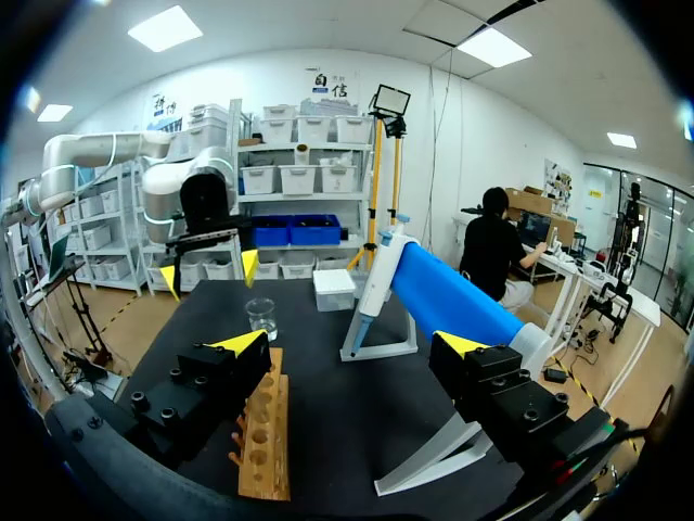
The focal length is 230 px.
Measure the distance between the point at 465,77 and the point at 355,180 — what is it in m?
2.160

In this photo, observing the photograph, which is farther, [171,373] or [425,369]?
[425,369]

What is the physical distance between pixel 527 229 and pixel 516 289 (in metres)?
0.631

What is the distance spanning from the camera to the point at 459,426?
12.0cm

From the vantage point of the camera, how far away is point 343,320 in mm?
567

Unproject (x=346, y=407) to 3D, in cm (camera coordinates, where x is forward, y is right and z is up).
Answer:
(32.1, -0.9, -25.7)

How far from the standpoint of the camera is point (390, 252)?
290mm

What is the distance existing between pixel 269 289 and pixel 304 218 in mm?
1655

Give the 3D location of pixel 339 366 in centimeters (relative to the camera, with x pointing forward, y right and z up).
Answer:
(41.5, -2.3, -22.3)

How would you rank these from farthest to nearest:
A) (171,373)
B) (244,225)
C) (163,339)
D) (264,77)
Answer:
(264,77)
(163,339)
(244,225)
(171,373)

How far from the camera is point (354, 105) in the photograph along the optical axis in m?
2.034

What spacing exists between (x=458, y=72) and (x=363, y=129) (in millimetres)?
1808

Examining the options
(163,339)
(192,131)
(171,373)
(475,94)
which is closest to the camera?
(171,373)

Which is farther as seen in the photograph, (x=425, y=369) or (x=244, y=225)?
(x=425, y=369)

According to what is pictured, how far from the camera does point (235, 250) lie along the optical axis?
5.908 ft

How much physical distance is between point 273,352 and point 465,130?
9.988 ft

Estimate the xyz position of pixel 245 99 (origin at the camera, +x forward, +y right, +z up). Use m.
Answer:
(1.812, -1.112, 1.618)

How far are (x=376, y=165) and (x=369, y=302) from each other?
1576 millimetres

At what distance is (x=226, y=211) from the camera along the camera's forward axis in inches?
11.19

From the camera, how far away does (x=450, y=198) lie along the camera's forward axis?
2569 millimetres

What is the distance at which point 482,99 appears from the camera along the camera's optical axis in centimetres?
219.1

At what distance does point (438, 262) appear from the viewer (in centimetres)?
23.2
